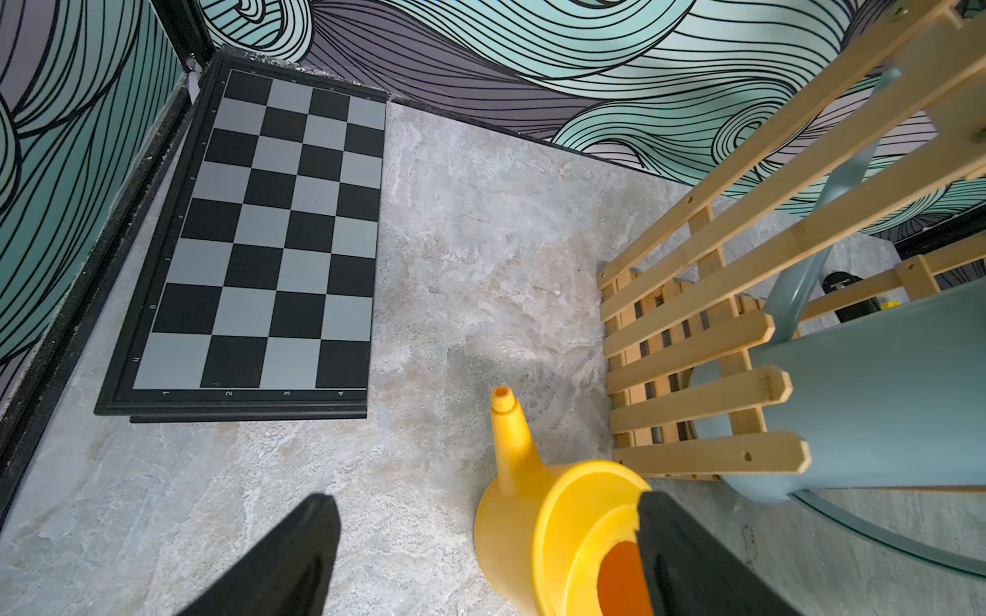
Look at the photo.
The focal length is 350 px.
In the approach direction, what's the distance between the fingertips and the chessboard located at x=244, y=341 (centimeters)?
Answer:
Around 15.2 centimeters forward.
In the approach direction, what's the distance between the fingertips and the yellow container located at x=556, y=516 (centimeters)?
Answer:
Around 6.7 centimeters forward.
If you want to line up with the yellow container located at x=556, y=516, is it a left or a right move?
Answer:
Right, as far as I can tell.
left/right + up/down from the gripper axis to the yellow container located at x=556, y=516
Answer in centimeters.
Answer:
It's 4.1 centimeters right and 10.2 centimeters down.
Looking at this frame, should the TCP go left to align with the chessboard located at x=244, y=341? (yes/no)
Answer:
Yes.
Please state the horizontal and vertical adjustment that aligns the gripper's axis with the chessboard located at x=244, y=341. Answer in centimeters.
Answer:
Move 17.4 centimeters left and 4.1 centimeters down.
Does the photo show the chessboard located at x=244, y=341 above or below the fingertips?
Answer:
The chessboard located at x=244, y=341 appears above the fingertips in the photo.
